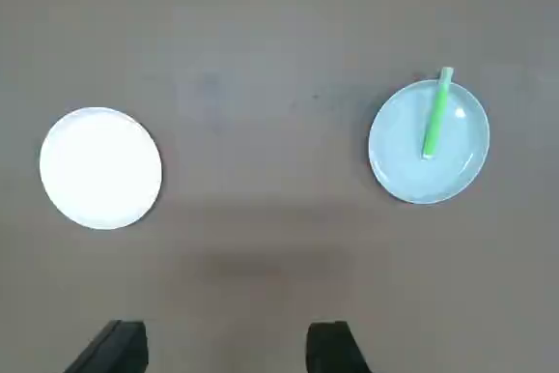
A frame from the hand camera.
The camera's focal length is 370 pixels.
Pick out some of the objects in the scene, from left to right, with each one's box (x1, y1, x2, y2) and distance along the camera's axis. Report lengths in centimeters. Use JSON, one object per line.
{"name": "white round plate", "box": [40, 107, 162, 229], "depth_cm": 57.8}
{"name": "light blue plate", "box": [369, 80, 489, 204], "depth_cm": 57.4}
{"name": "green marker", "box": [422, 67, 454, 159], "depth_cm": 56.4}

